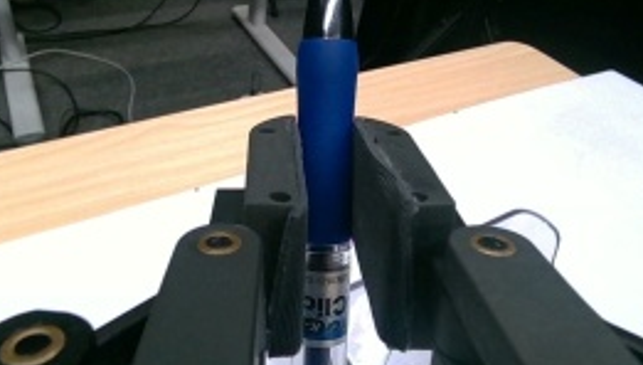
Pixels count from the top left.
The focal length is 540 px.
Operator: Checking: how far is the blue pen located at (328, 129) from my camera right now?
Robot: Around 10.3 centimetres
Operator: Checking: how far is pixel (402, 316) from my camera right now?
Robot: Around 8.3 centimetres
Operator: Checking: how far is pixel (555, 129) from my camera right now?
Robot: Around 40.0 centimetres
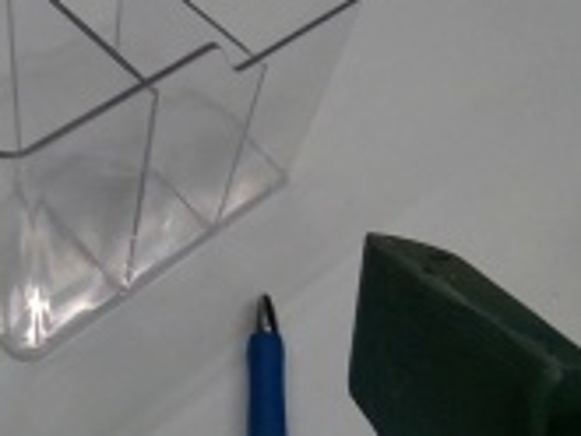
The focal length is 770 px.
Operator: Checking: how far is pixel (396, 283) from my camera right now?
Robot: Around 10.1 centimetres
Operator: Checking: how far is the box located at (114, 110) from my camera right now?
Robot: Around 16.6 centimetres
Operator: Checking: how far is pixel (410, 395) from my camera right now?
Robot: Around 9.7 centimetres
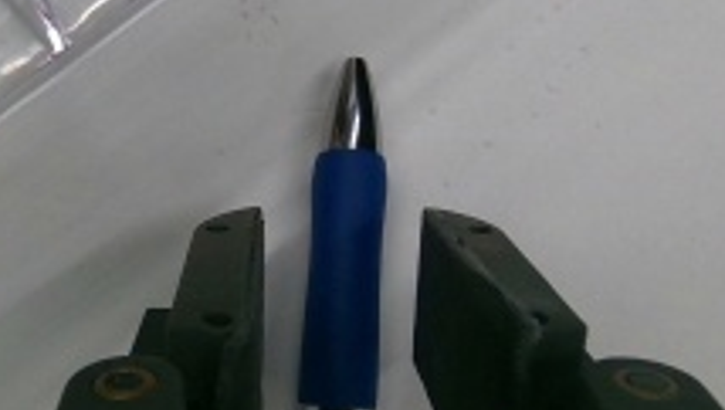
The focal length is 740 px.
Operator: Checking: how far is the blue pen located at (340, 255) from my camera right now?
Robot: Around 10.8 centimetres
Operator: Checking: how far is pixel (225, 350) from my camera right now?
Robot: Around 7.2 centimetres
Operator: Checking: how far is pixel (655, 79) from my camera right now?
Robot: Around 13.7 centimetres
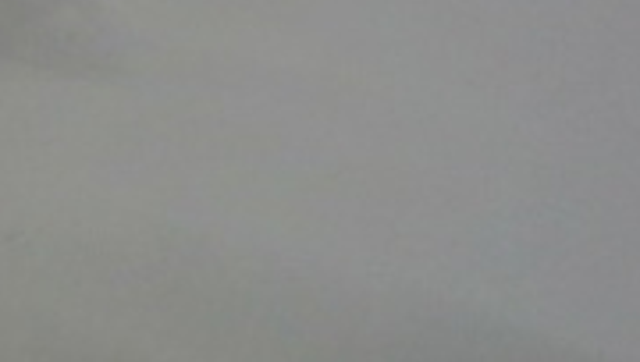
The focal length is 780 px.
Operator: Checking: how far is pixel (48, 26) from my camera right now?
Robot: Around 24.5 centimetres
Operator: Checking: how far is pixel (634, 140) from my camera right now?
Robot: Around 20.9 centimetres
Operator: Checking: how far is pixel (229, 86) from my camera right now?
Robot: Around 22.5 centimetres
